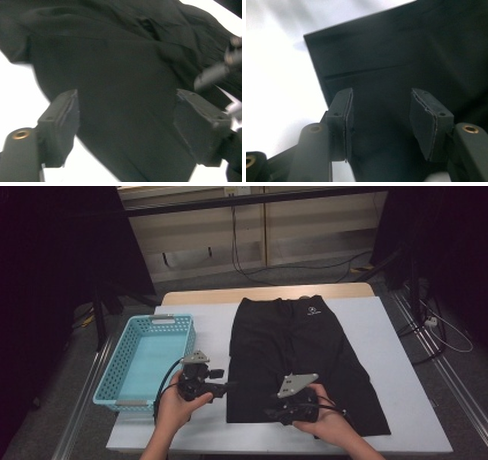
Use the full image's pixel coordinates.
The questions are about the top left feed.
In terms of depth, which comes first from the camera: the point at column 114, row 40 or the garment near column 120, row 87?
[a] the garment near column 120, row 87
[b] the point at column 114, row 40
[a] the garment near column 120, row 87
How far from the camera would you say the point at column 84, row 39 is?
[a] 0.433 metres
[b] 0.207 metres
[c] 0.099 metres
[b] 0.207 metres
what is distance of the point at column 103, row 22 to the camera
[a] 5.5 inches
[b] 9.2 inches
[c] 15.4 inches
[b] 9.2 inches
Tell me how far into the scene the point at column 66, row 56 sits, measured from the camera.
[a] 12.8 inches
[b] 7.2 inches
[b] 7.2 inches
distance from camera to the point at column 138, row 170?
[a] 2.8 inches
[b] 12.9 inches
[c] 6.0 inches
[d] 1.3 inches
[c] 6.0 inches
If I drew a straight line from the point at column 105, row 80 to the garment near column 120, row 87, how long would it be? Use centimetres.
1.9 centimetres.
